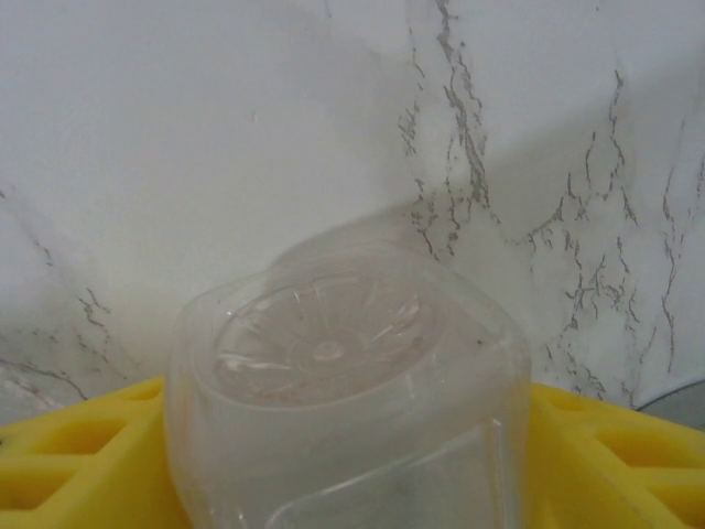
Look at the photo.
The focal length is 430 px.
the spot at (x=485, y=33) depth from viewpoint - 105 mm.
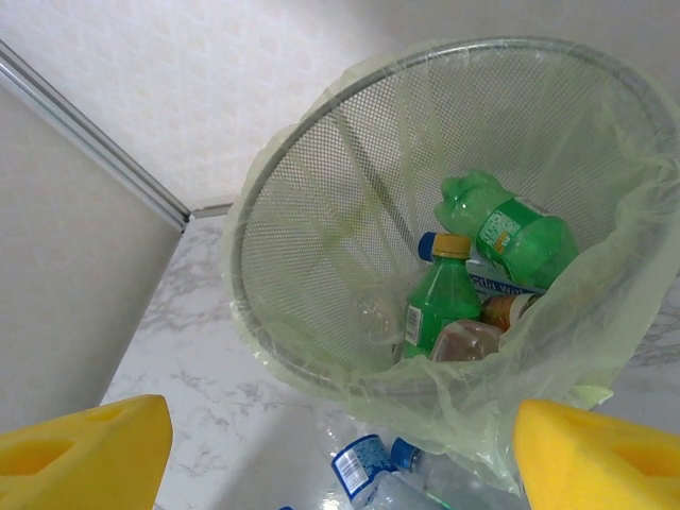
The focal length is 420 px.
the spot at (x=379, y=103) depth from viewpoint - 345 mm.
